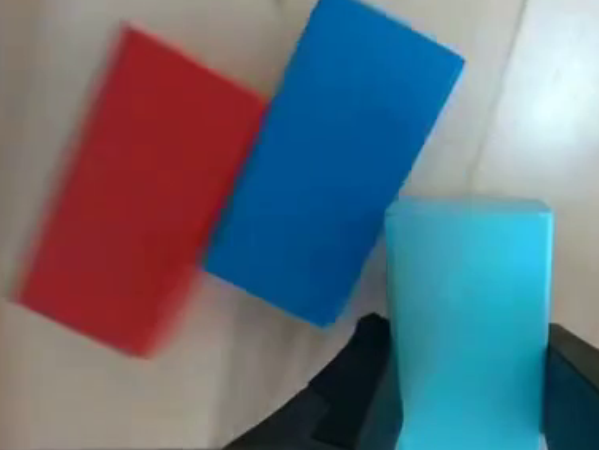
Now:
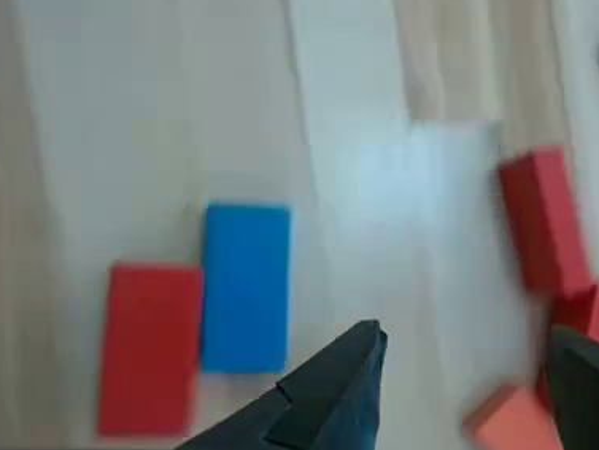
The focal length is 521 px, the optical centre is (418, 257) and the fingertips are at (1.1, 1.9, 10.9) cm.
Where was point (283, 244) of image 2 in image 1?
[426, 111]
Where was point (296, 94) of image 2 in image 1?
out of view
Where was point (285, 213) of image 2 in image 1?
[451, 61]
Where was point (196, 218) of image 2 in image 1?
[301, 15]
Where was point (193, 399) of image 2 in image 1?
[176, 309]
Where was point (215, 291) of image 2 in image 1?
[273, 147]
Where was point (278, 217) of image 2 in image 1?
[437, 60]
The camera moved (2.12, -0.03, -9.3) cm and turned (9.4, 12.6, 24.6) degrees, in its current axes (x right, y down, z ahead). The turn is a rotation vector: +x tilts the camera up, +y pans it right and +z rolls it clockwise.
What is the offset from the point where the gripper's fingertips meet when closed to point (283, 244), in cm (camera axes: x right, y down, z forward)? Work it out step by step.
In image 1: (426, 111)
Lens distortion: small
Without the rotation = (426, 111) rotated by (-9.4, -12.6, -24.6) degrees = (270, 229)
Parallax in y = 229 − 244 = -15 px
Pixels from centre = 229 − 257 = -28 px
Depth = (focal length × move down − pixels from centre × move ahead) / parallax = (521 × (-0.03) − (-28) × (-9.3)) / (-15) = (-15.63 − 260.4) / (-15) = -276.03 / (-15) = 18.4 cm
Right of the camera = (x − centre x) × depth / focal length = (283 − 418) × 18.4 / 521 = -4.8 cm
Down from the camera = (y − centre y) × depth / focal length = (244 − 257) × 18.4 / 521 = -0.5 cm
Offset = (right, down, depth) − fingertips = (-4.8, -0.5, 18.4) − (1.1, 1.9, 10.9) = (-5.9, -2.4, 7.5) cm
Between the fingers? no
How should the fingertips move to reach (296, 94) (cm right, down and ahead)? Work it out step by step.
In image 1: out of view, so can't triangulate
Depth by eye ≈ 20.7 cm
Right of the camera = (x − centre x) × depth / focal length = (296 − 418) × 20.7 / 521 = -4.8 cm
Down from the camera = (y − centre y) × depth / focal length = (94 − 257) × 20.7 / 521 = -6.5 cm
Offset = (right, down, depth) − fingertips = (-4.8, -6.5, 20.7) − (1.1, 1.9, 10.9) = (-5.9, -8.4, 9.8) cm
Between the fingers? no
